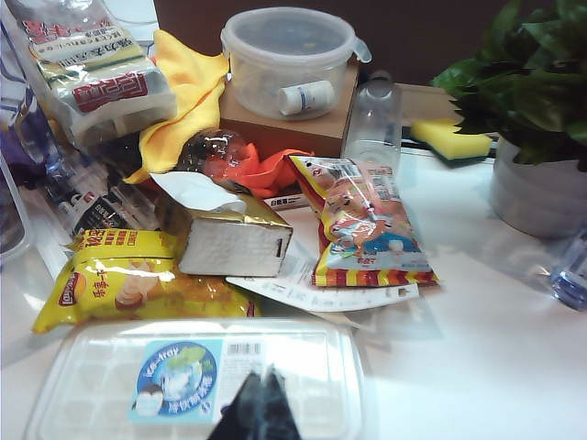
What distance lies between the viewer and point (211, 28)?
70.7cm

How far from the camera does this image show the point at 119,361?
0.349 metres

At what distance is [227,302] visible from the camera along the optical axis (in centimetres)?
38.7

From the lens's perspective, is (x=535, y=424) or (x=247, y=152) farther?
(x=247, y=152)

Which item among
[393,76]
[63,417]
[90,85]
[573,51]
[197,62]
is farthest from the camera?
[393,76]

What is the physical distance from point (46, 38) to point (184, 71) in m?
0.153

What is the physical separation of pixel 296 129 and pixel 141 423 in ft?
1.121

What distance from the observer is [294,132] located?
1.651ft

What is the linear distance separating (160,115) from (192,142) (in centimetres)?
4.5

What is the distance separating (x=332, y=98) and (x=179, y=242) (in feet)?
0.905

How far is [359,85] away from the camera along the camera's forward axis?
635 millimetres

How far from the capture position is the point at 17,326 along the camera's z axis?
0.410 m

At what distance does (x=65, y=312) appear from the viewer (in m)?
0.356

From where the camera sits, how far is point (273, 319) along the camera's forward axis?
1.247 feet

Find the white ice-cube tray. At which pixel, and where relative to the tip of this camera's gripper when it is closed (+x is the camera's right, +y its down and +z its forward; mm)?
(198, 376), offset (-72, 91, 244)

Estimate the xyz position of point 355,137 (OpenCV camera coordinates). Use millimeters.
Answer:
(72, -104, 529)

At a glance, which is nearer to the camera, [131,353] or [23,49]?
[131,353]

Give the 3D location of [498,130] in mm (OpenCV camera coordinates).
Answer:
(184, -81, 385)
